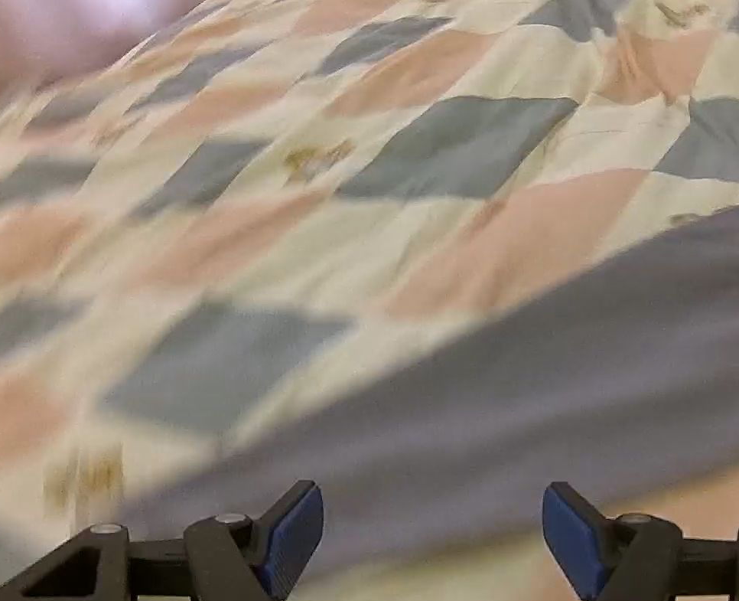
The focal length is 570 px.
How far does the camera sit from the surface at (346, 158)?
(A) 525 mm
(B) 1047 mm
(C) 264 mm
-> (A)
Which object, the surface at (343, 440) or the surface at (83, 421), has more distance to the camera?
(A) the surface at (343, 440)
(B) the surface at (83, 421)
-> (B)
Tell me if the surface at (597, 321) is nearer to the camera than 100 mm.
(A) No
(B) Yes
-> (A)
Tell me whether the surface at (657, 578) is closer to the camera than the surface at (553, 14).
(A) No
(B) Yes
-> (B)
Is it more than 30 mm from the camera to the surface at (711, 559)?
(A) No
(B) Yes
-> (B)
